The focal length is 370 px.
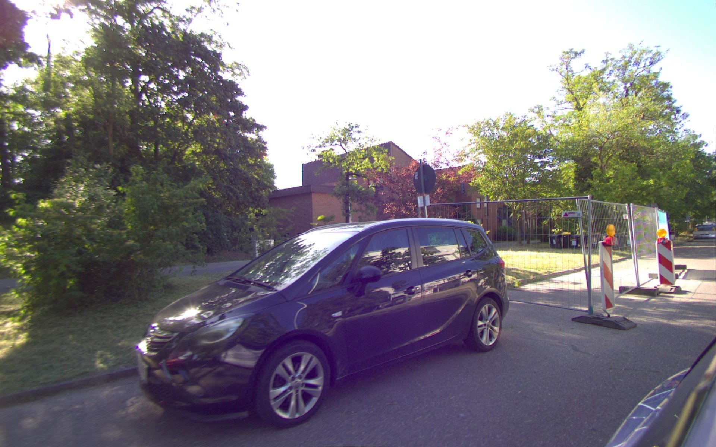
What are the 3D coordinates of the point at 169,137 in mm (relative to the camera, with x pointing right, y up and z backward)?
(-8129, 3497, -16394)

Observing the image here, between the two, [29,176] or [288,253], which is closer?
[288,253]

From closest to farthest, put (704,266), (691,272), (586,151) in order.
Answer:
(691,272) → (704,266) → (586,151)

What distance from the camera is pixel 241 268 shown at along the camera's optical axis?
14.3 feet

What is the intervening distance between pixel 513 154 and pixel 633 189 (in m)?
7.48

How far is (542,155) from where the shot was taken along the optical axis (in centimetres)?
2977

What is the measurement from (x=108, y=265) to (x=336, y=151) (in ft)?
31.7

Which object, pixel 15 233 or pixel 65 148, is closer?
pixel 15 233

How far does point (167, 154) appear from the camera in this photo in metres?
19.9

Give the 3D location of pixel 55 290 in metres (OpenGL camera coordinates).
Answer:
(-5.51, -1.27, -6.85)

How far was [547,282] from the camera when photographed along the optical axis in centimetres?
1030

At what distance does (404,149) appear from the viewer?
32324 mm

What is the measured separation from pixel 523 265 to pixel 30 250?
13318 mm

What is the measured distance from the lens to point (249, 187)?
22.0 meters

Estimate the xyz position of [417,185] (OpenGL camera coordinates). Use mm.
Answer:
(1371, 688, -7901)

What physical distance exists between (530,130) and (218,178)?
19.5 m

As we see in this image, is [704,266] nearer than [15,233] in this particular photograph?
No

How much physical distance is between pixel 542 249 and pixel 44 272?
22763 mm

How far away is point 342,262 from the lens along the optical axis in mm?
5196

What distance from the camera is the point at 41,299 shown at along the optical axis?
6.00 m

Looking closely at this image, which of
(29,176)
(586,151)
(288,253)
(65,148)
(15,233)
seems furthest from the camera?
(586,151)

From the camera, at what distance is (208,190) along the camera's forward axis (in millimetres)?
19894

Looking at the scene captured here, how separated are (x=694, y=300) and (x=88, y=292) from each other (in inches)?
460
